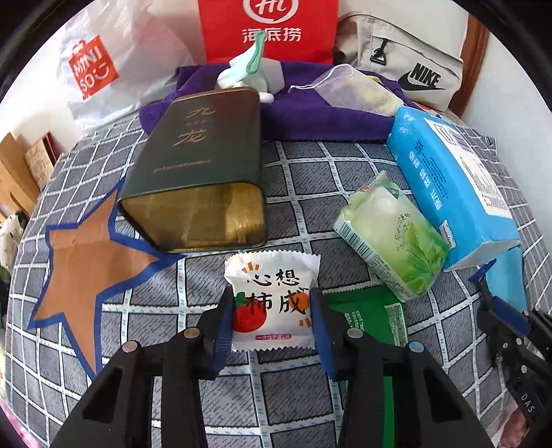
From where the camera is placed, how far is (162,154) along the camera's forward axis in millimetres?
97

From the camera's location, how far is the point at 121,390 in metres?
0.042

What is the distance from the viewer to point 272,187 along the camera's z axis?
164mm

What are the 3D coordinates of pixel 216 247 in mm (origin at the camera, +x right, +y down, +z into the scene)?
(-37, 5, 137)

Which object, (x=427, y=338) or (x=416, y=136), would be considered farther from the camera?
(x=416, y=136)

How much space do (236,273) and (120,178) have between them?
17.3cm

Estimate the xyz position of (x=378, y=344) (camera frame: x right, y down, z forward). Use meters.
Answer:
(0.041, 0.041, 0.068)

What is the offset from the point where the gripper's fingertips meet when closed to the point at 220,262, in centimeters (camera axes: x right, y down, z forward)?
(-3.3, -2.0, 0.2)

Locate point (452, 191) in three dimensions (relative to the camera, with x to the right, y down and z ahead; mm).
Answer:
(131, -36, 111)

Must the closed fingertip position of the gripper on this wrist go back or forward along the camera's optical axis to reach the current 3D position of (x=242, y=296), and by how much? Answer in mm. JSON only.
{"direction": "back", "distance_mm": 21}

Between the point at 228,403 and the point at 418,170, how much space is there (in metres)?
0.227

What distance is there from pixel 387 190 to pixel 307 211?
2.44 inches

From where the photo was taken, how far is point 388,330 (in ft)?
0.359

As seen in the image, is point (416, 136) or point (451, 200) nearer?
point (451, 200)

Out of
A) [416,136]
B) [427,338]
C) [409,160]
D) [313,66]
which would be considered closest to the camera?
[427,338]

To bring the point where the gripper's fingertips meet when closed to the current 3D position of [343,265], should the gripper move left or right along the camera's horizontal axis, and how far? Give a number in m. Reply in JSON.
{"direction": "right", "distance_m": 0.046}

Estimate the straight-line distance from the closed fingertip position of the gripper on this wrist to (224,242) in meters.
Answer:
0.045

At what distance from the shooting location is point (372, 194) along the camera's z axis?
128 mm

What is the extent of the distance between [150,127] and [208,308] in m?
0.174

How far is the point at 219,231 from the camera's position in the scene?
0.120m

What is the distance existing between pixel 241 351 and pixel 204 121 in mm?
137

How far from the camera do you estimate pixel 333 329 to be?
8.1 cm

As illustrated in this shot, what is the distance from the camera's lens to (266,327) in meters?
0.102

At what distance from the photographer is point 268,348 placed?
0.097m

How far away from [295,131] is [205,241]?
13.4 cm

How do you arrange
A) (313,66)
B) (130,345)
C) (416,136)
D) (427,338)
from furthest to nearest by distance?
1. (313,66)
2. (416,136)
3. (427,338)
4. (130,345)

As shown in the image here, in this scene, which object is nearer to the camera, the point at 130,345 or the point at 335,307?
the point at 130,345
